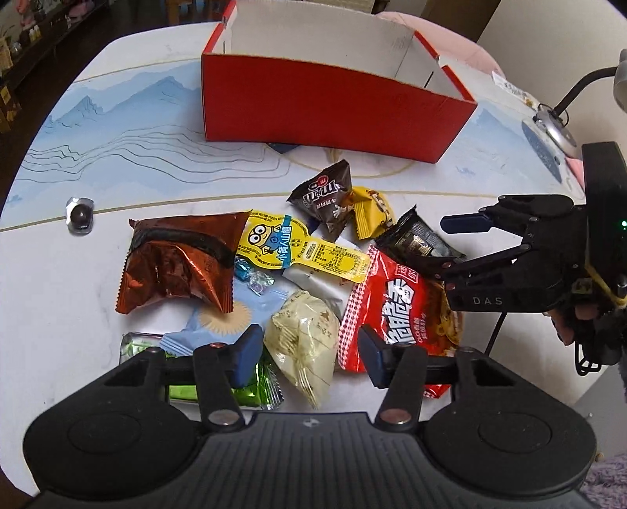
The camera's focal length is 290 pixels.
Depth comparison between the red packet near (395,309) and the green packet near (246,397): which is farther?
The red packet
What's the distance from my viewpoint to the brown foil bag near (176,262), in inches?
7.0 inches
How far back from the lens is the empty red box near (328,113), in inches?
10.4 inches
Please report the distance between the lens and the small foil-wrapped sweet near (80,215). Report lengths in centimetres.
21.1 centimetres
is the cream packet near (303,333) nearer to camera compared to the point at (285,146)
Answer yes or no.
Yes
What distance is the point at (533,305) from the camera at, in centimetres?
14.5 centimetres
